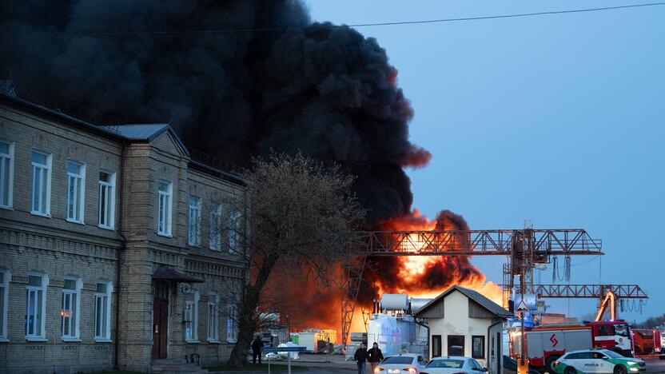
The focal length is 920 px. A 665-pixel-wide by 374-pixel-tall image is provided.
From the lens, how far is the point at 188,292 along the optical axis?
37.4 m

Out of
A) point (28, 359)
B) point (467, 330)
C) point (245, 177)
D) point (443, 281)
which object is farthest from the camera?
point (443, 281)

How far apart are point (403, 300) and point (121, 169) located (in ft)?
90.7

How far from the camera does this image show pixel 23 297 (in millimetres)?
28656

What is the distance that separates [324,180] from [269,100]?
3684cm

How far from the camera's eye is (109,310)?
33.4m

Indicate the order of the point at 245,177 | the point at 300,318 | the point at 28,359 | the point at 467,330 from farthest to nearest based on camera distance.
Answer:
the point at 300,318
the point at 245,177
the point at 467,330
the point at 28,359

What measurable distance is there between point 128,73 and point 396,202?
25.0m

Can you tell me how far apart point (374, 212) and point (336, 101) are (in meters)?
9.92

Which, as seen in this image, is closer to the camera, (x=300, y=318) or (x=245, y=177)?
(x=245, y=177)

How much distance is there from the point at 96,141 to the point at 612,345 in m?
36.6

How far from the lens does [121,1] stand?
68562 millimetres

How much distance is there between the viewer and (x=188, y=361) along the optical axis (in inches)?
1518

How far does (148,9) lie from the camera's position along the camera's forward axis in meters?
70.2

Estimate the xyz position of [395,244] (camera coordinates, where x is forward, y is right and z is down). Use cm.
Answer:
(7619, 522, 475)

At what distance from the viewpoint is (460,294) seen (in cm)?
3488

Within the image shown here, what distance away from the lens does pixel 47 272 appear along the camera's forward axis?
2994 centimetres

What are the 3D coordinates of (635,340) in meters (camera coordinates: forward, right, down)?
(72.75, 24.10, 12.16)

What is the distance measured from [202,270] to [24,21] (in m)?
36.7

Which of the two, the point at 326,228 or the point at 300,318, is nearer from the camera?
the point at 326,228

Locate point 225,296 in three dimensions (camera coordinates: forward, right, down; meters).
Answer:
(43.25, -5.04, 5.19)

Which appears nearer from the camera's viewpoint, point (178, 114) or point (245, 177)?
point (245, 177)

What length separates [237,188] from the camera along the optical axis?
44.1 m
